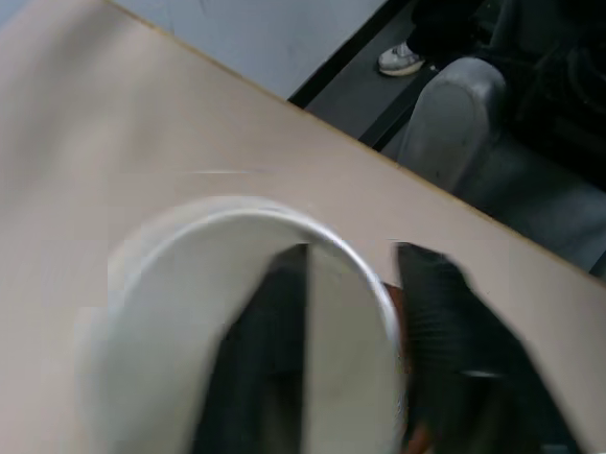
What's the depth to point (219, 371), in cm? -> about 6.5 centimeters
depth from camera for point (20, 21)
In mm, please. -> about 445 millimeters
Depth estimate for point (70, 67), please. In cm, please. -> about 39.1 centimeters
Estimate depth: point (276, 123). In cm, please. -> about 30.6 centimeters
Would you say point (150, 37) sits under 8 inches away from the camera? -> no
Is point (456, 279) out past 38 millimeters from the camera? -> yes
